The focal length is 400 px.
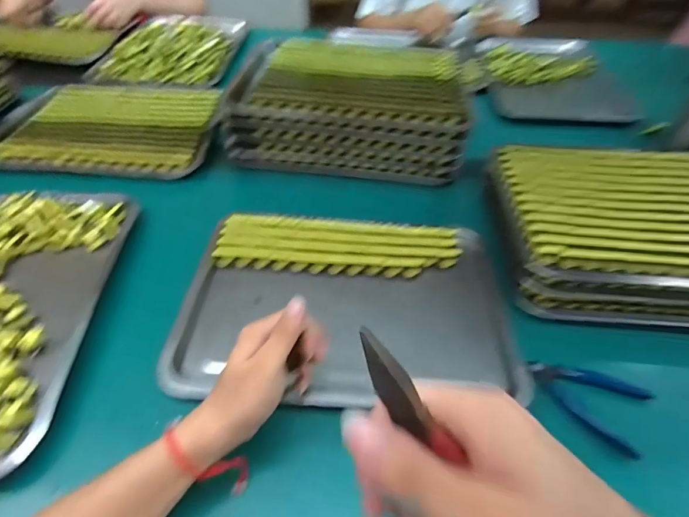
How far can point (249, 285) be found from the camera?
19.96 inches

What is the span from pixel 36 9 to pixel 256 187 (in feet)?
3.003

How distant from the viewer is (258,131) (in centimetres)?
63.7

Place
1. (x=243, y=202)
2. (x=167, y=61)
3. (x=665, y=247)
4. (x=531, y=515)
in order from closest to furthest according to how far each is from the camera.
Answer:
(x=531, y=515) < (x=665, y=247) < (x=243, y=202) < (x=167, y=61)

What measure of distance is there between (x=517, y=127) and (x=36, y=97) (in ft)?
3.198

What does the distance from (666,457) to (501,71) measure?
84.2 centimetres

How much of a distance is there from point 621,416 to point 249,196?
23.94 inches

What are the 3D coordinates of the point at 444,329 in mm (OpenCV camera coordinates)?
(114, 82, 458)

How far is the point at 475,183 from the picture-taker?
2.125 ft

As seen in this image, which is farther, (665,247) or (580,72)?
(580,72)

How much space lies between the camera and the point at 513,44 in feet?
3.343

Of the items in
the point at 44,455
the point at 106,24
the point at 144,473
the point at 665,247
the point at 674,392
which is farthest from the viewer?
the point at 106,24

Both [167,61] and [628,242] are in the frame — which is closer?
[628,242]

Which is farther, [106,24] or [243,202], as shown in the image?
[106,24]

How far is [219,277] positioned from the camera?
0.507 m

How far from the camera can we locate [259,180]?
69.5cm

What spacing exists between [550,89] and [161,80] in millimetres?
873

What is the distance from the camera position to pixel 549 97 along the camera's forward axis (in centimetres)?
88.0

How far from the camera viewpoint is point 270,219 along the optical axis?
21.90 inches

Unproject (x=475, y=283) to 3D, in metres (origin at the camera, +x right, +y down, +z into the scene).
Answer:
(0.166, 0.032, 0.508)

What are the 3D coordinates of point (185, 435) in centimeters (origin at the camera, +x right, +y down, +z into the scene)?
(-12.1, 13.5, 30.0)

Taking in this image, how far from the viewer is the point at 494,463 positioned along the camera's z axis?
14.7cm

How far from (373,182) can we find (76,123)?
21.21 inches
